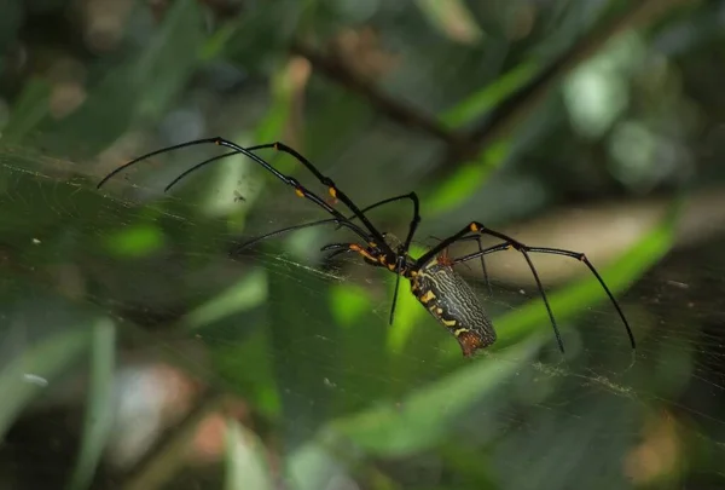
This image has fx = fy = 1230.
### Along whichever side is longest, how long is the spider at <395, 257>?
approx. 130 mm

